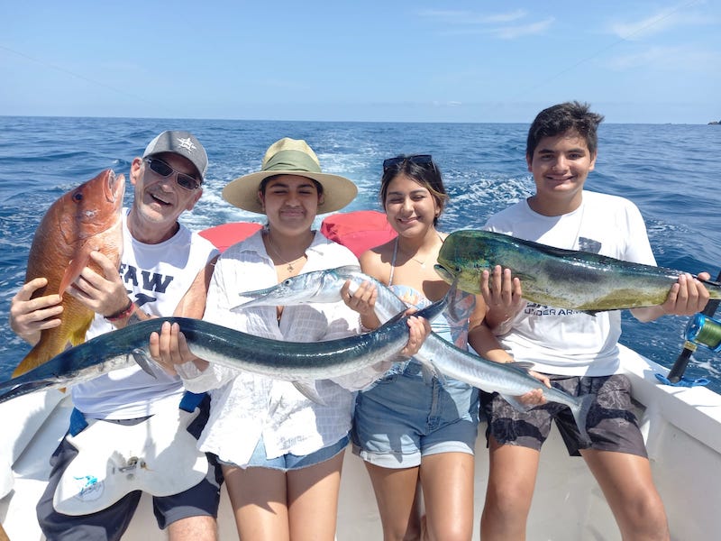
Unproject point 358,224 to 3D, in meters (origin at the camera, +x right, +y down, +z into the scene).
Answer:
(-0.02, -0.45, 4.63)

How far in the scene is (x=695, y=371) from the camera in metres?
5.51

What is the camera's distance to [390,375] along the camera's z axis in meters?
2.68

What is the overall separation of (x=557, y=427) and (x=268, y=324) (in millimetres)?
1918

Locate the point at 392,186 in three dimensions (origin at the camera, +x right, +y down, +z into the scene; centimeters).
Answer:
(19, -50, 281)

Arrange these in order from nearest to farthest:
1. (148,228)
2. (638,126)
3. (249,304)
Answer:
(249,304) < (148,228) < (638,126)

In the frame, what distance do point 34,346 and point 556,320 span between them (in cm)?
280

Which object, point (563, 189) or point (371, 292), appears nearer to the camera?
point (371, 292)

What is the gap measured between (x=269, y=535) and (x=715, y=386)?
529 centimetres

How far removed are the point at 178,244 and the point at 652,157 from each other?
78.0ft

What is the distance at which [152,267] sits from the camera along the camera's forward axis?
9.00 ft

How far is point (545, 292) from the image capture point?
236cm

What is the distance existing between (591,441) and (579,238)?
1.19 metres

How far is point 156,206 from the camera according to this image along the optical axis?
2.64 metres

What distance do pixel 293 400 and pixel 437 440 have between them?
0.81 metres

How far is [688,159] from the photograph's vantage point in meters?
20.9

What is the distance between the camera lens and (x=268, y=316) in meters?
2.55

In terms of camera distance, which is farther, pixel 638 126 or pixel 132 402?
pixel 638 126

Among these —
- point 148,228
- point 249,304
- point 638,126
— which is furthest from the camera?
point 638,126

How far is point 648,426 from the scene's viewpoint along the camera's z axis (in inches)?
115

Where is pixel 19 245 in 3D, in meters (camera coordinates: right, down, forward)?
(-6.19, -0.45, 8.59)

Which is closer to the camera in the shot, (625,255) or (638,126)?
(625,255)

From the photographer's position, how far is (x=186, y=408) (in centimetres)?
261
